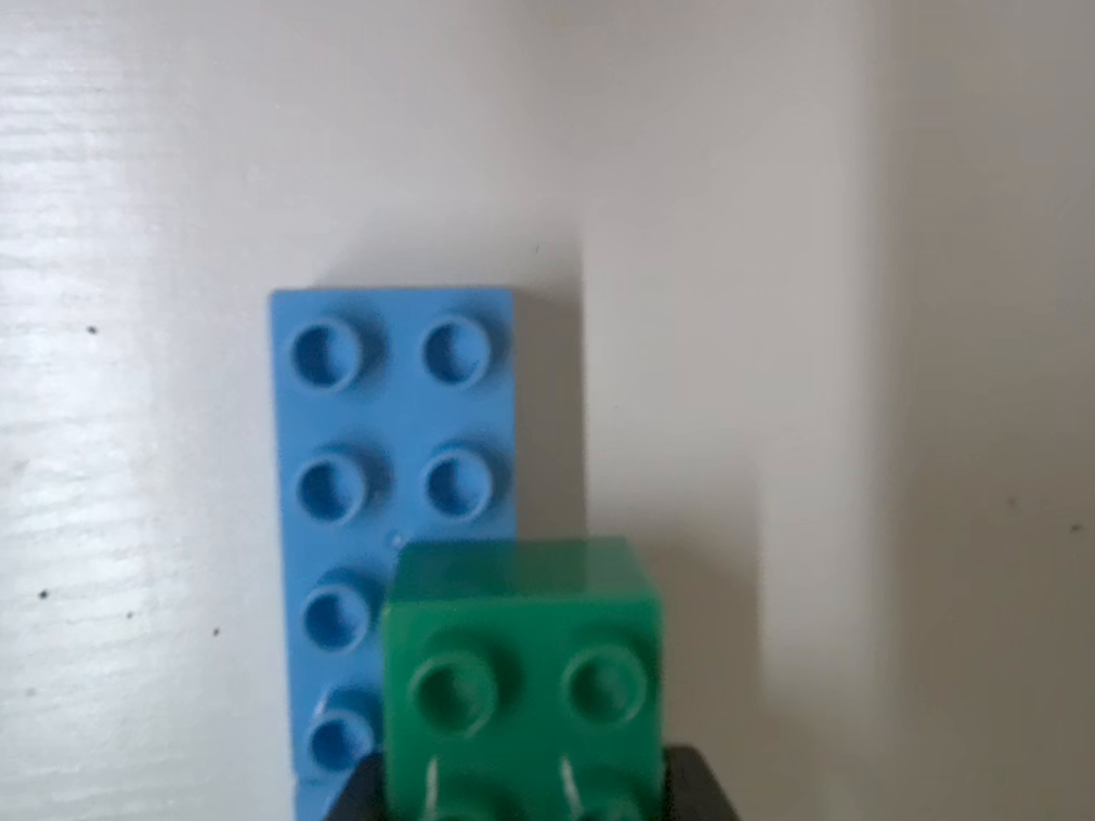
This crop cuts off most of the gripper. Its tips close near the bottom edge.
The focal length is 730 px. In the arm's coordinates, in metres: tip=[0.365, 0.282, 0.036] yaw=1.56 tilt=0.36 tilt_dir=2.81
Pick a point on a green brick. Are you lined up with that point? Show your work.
Green brick: at (520, 648)
Where the gripper would land: (509, 807)
Gap right in the image ~ 0.000 m
Gap up in the image ~ 0.026 m
Image right, in the arm's axes = (cos(yaw), sin(yaw)) = (cos(1.56), sin(1.56)) = (0.011, 1.000)
Image up, in the arm's axes = (-sin(yaw), cos(yaw)) = (-1.000, 0.011)
Move = gap right * image right + gap up * image up = 0.000 * (0.011, 1.000) + 0.026 * (-1.000, 0.011) = (-0.026, 0.000) m
Goal = tip + move = (0.365, 0.282) + (-0.026, 0.000) = (0.339, 0.282) m
Length of the move = sqrt((-0.026)**2 + 0.000**2) = 0.026 m
Lined up (within 0.02 m)? 0.026 >= 0.02, so no
